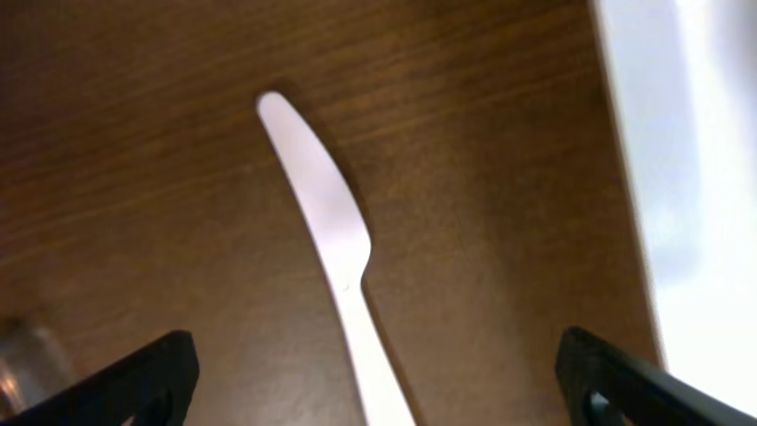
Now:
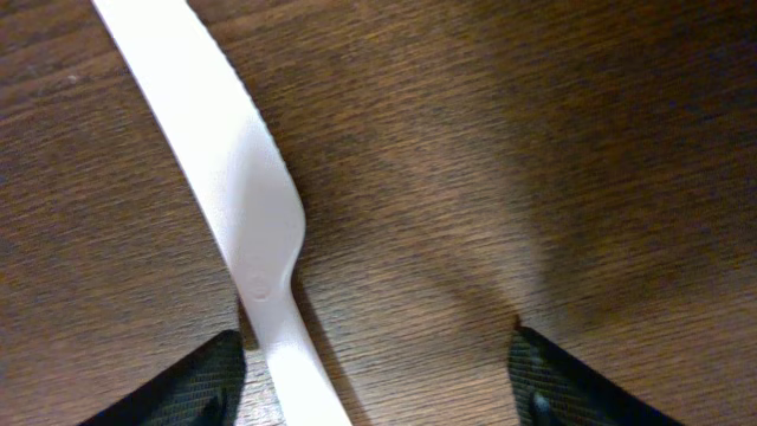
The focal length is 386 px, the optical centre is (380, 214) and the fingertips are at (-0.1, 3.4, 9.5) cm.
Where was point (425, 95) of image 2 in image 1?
[437, 179]
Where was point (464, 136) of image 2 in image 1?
[459, 201]
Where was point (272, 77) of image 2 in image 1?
[355, 170]
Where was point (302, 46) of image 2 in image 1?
[371, 155]
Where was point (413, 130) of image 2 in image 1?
[431, 198]
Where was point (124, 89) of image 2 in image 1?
[276, 175]
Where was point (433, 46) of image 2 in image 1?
[442, 154]
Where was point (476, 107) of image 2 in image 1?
[466, 186]
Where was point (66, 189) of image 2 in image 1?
[239, 227]
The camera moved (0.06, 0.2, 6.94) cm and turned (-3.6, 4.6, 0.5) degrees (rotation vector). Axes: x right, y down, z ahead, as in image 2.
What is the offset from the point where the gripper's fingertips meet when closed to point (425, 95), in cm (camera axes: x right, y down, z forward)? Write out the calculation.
In image 1: (437, 179)
Lens distortion: small
With the camera's turn undone = (437, 179) rotated by (3.6, -4.6, -0.5) degrees = (406, 154)
Disparity in y = 154 - 95 = 59 px
Pixels from centre = 154 - 214 = -60 px
Depth = (focal length · move down - pixels from centre · move ahead) / disparity = (386 · 0.2 - (-60) · 6.94) / 59 = (77.2 - (-416.4)) / 59 = 493.6 / 59 = 8.4 cm
Right of the camera = (x - centre x) · depth / focal length = (425 - 380) · 8.4 / 386 = 1.0 cm
Down from the camera = (y - centre y) · depth / focal length = (95 - 214) · 8.4 / 386 = -2.6 cm
From the fingertips = (right, down, depth) - fingertips = (1.0, -2.6, 8.4) - (-0.1, 3.4, 9.5) = (1.1, -6.0, -1.1) cm
Is that point where the fingertips would close? no
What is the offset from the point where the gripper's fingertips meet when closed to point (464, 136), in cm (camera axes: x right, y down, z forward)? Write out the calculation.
In image 1: (459, 201)
Lens distortion: small
With the camera's turn undone = (459, 201) rotated by (3.6, -4.6, -0.5) degrees = (427, 176)
Disparity in y = 176 - 136 = 40 px
Pixels from centre = 176 - 214 = -38 px
Depth = (focal length · move down - pixels from centre · move ahead) / disparity = (386 · 0.2 - (-38) · 6.94) / 40 = (77.2 - (-263.72)) / 40 = 340.92 / 40 = 8.5 cm
Right of the camera = (x - centre x) · depth / focal length = (464 - 380) · 8.5 / 386 = 1.8 cm
Down from the camera = (y - centre y) · depth / focal length = (136 - 214) · 8.5 / 386 = -1.7 cm
From the fingertips = (right, down, depth) - fingertips = (1.8, -1.7, 8.5) - (-0.1, 3.4, 9.5) = (1.9, -5.1, -1.0) cm
Is that point where the fingertips would close? no
